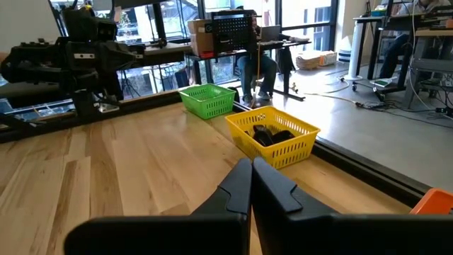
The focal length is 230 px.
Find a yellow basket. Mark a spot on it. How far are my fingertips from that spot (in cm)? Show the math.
Where the fingertips would meet: at (253, 167), depth ≈ 10.9 cm
Yellow basket: at (290, 151), depth ≈ 37.5 cm
Ahead = object depth - fingertip depth = 37.5 - 10.9 = 26.6 cm
Right of the fingertips ≈ 8.6 cm
Down from the fingertips ≈ 2.0 cm
Distance = √(ahead² + right² + down²) = √(26.6² + 8.6² + 2.0²) = 28.0 cm
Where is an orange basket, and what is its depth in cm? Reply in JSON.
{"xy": [434, 204], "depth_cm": 22.9}
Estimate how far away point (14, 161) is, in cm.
48.3
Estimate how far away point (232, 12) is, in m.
2.38
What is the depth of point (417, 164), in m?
1.67
